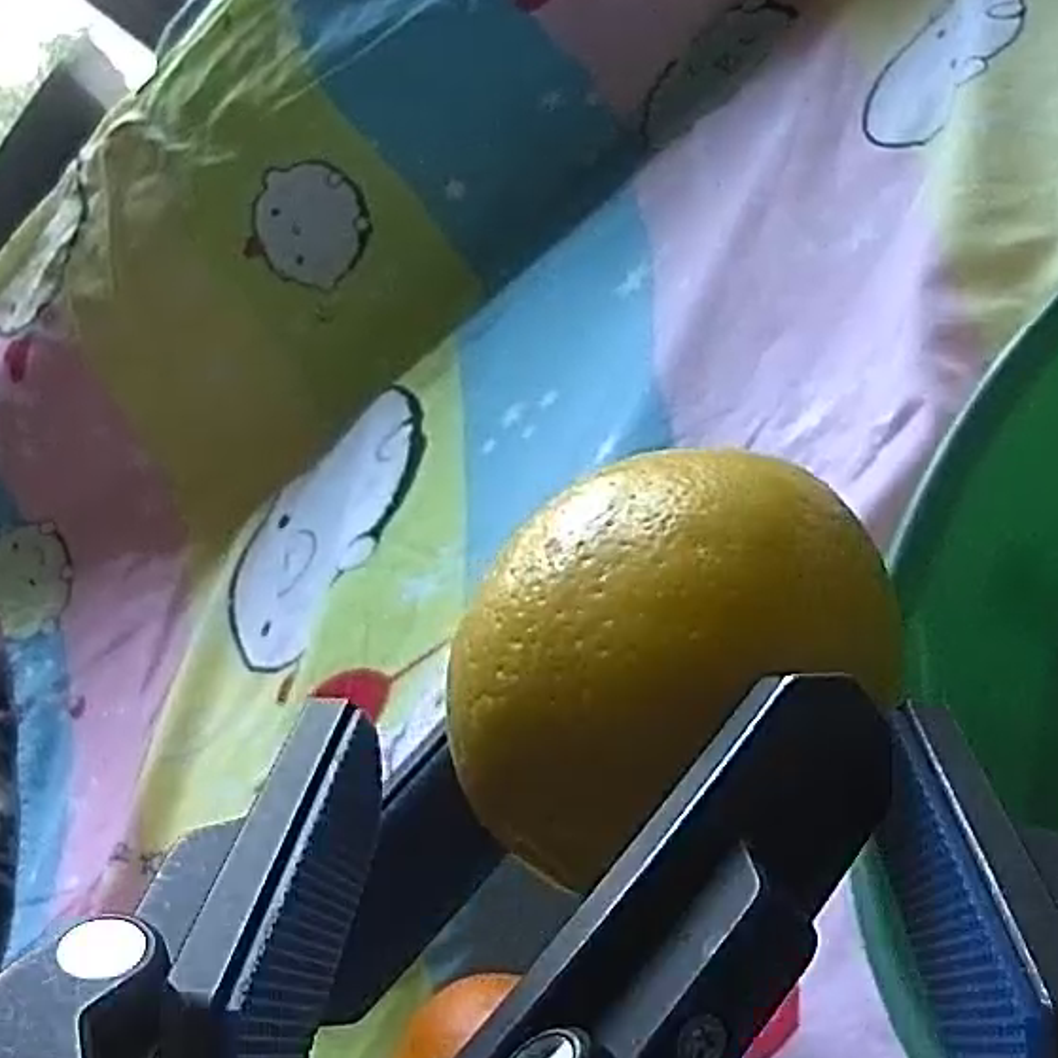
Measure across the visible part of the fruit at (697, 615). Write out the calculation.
Actual size ≈ 5.3 cm
Edge pixels: (452, 763), (856, 520)
Size in the image = sqrt((856 - 452)^2 + (763 - 520)^2) = 471 px
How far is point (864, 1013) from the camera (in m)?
0.218
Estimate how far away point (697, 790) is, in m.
0.095
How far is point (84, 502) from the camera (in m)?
0.706
